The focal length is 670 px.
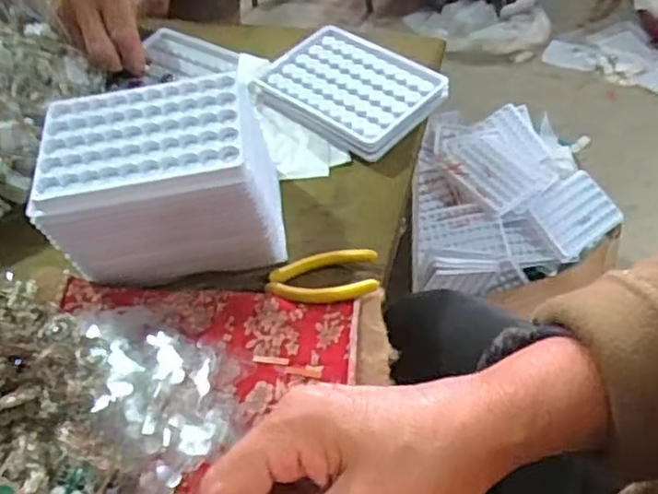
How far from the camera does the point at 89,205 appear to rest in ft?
1.231

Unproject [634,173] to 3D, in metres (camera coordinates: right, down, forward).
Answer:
(0.641, -0.154, 1.407)

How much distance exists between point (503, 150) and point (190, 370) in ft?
2.272

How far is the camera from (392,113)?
500mm

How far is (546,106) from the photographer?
5.174 feet

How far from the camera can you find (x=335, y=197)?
0.484 metres

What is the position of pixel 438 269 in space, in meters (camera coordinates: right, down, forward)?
(0.135, 0.028, 0.830)

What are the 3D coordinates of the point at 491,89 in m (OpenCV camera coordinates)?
(0.387, -0.374, 1.595)

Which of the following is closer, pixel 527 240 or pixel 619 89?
pixel 527 240

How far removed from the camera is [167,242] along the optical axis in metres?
0.412

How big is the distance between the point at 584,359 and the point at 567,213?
0.711m

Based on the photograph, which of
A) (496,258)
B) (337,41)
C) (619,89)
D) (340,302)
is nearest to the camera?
(340,302)

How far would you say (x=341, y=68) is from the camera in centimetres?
54.0

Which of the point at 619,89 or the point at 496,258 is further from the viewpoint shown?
the point at 619,89

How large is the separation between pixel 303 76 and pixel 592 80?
1268 millimetres

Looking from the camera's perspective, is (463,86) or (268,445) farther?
(463,86)

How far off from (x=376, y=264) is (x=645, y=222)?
42.71 inches

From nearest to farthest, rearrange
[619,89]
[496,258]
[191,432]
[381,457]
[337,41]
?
[381,457], [191,432], [337,41], [496,258], [619,89]

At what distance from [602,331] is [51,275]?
12.88 inches

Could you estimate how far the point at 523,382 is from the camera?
0.267 m

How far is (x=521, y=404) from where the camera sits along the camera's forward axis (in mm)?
259

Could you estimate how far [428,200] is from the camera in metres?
0.963

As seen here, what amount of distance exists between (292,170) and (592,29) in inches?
57.21
